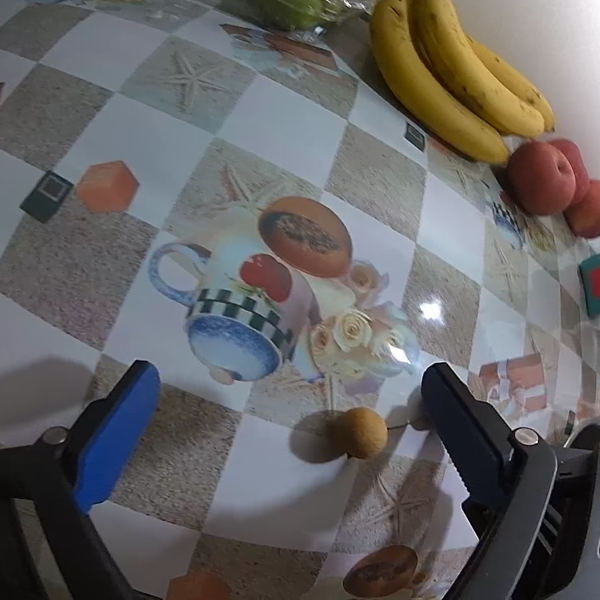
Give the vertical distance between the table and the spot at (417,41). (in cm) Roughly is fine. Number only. 4
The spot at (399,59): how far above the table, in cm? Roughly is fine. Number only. 3
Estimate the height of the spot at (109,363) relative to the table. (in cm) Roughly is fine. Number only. 0
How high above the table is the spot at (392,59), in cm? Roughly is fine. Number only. 3
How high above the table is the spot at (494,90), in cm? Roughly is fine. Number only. 6
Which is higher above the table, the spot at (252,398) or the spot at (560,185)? spot at (560,185)
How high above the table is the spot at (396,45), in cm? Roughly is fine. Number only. 4
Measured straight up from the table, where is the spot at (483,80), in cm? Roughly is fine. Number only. 6
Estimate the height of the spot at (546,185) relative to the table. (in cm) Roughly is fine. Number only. 4
